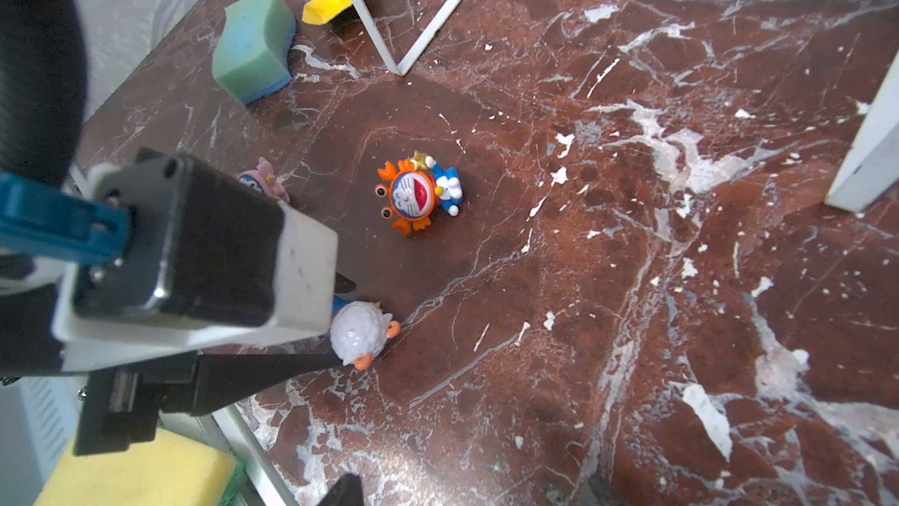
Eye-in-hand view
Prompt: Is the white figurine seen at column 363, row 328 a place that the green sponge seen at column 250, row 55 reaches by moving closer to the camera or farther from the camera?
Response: closer

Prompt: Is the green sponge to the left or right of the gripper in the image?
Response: left

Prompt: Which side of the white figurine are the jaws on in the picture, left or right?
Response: right

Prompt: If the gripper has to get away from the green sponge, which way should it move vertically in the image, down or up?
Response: down

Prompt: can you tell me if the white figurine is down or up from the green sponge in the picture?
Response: down

